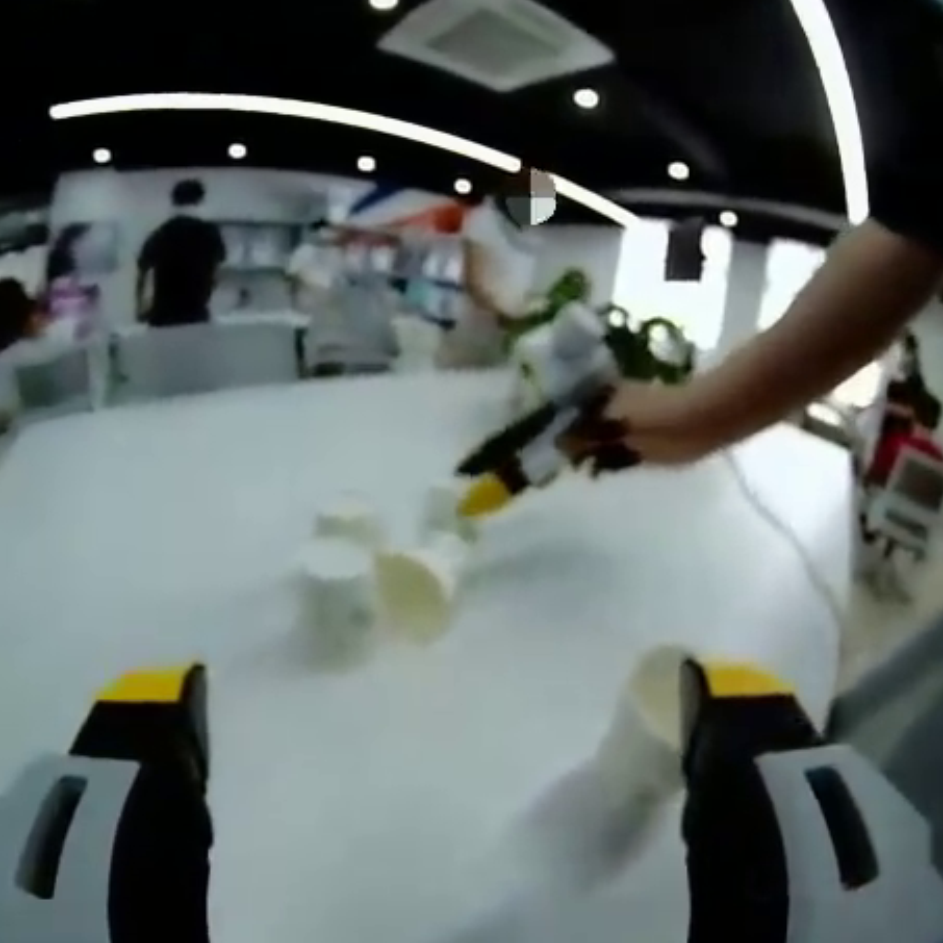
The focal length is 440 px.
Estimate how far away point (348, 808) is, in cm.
19.4
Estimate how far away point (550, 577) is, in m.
0.421
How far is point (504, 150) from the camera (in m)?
3.731
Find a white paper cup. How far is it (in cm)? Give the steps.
Pixel: (338, 596)
Edges: (300, 598), (375, 598)
Span in pixels = 375 - 300 = 75 px
Real span ≈ 5.1 cm
Depth = focal length * real span / span in pixels = 440 * 5.1 / 75 = 29.9 cm
